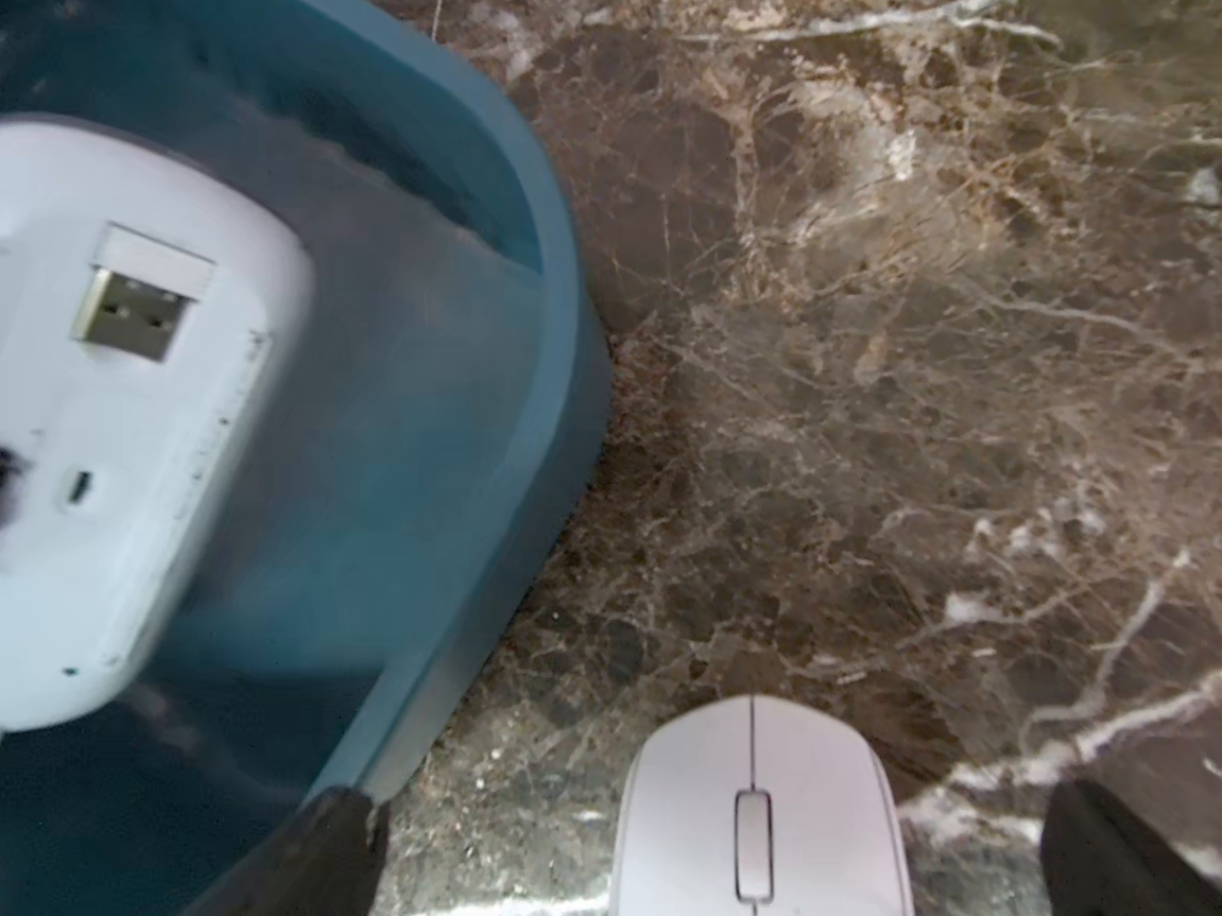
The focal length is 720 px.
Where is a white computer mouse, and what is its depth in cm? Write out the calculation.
Pixel: (760, 900)
Endpoints: (613, 876), (907, 876)
Size in pixels = 907 - 613 = 294 px
Actual size ≈ 5.5 cm
Distance = focal length * actual size / size in pixels = 720 * 5.5 / 294 = 13.5 cm
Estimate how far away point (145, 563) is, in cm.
13.0
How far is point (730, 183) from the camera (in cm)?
17.9
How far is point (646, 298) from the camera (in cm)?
17.8
